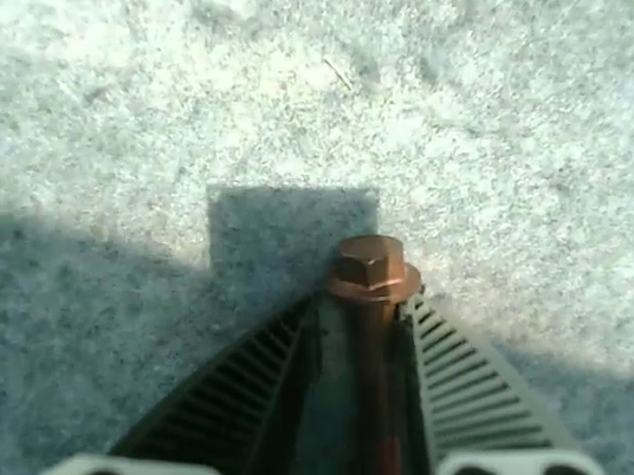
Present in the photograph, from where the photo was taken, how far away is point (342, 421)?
5.20 inches

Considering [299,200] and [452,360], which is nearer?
[452,360]

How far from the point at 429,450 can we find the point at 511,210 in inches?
2.50

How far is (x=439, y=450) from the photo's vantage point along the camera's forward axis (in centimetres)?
8.0

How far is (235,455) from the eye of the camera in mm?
85

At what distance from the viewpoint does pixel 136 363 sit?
0.416ft

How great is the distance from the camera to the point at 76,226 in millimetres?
120

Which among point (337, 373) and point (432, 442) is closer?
point (432, 442)

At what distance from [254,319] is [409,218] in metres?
0.043

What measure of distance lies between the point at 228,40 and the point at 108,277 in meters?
0.059

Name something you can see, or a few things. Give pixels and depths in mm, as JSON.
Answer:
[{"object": "bolt", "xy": [370, 267], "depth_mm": 109}]

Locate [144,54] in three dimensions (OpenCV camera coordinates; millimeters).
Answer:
(-36, -38, 113)

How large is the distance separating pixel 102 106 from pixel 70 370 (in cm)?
6.1

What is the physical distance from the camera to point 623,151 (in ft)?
0.393

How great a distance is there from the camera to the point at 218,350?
127 mm

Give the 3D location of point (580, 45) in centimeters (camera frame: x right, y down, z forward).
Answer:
(5.8, -4.2, 11.5)

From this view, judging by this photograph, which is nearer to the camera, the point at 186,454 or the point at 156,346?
the point at 186,454

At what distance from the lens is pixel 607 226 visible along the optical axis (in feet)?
0.405
